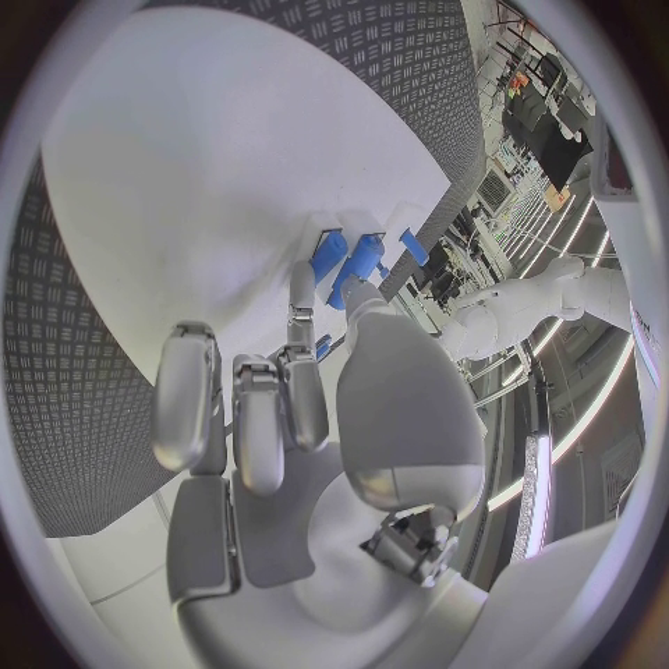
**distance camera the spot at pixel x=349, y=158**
88mm or so.

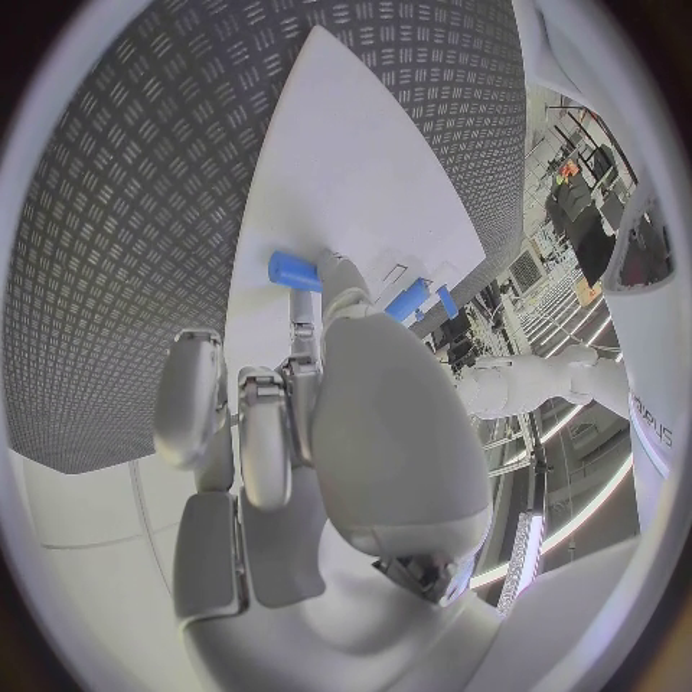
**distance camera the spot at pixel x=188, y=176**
50mm or so.

